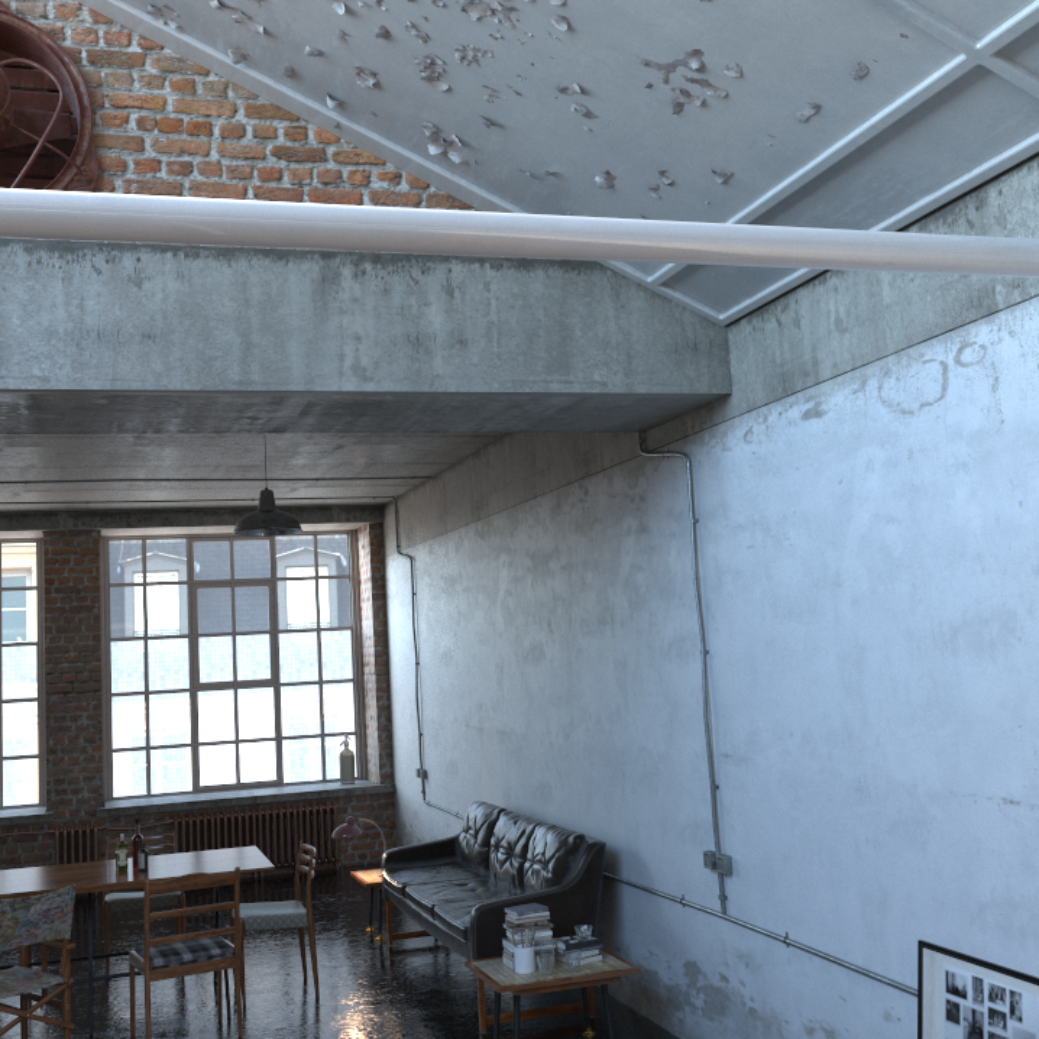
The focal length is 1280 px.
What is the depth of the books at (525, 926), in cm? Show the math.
Opposite edges: (504, 926), (552, 925)
Physical span ~ 27.2 cm
Span in the image = sqrt((552 - 504)**2 + (926 - 925)**2) = 48 px
Depth = focal length * physical span / span in the image = 1280 * 27.2 / 48 = 725.3 cm
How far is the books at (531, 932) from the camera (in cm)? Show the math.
Opposite edges: (505, 931), (552, 931)
Physical span ~ 27.0 cm
Span in the image = 552 - 505 = 47 px
Depth = focal length * physical span / span in the image = 1280 * 27.0 / 47 = 735.3 cm
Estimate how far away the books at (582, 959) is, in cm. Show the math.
Opposite edges: (557, 961), (601, 955)
Physical span ~ 25.1 cm
Span in the image = sqrt((601 - 557)**2 + (961 - 955)**2) = 44 px
Depth = focal length * physical span / span in the image = 1280 * 25.1 / 44 = 730.2 cm
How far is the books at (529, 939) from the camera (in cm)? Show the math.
Opposite edges: (506, 939), (553, 936)
Physical span ~ 26.8 cm
Span in the image = sqrt((553 - 506)**2 + (939 - 936)**2) = 47 px
Depth = focal length * physical span / span in the image = 1280 * 26.8 / 47 = 729.9 cm
